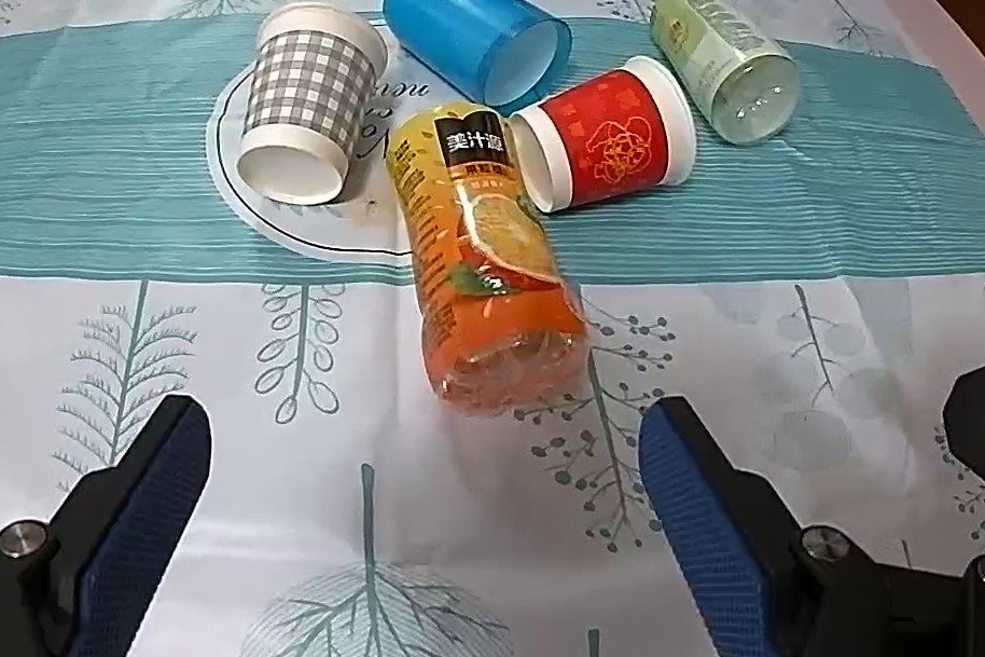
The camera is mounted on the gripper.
right or left: where does the blue cup seen at column 476, row 35 have to go to get to the grey-checked paper cup seen at column 321, row 58?
=> left
Looking at the gripper camera image, is the grey-checked paper cup seen at column 321, row 58 wider than 10 centimeters? Write 1 for yes and 0 for no.
=> 0
